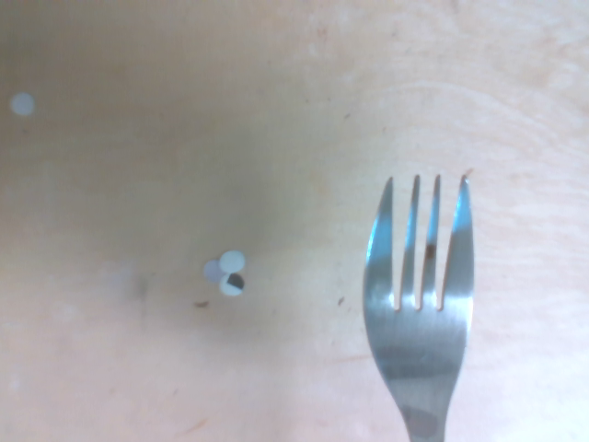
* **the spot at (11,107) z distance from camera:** 0.203 m
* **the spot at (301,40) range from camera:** 0.206 m
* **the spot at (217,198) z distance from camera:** 0.206 m
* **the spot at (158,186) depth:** 0.205 m
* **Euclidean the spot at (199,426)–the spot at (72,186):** 0.099 m
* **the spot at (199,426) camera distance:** 0.206 m
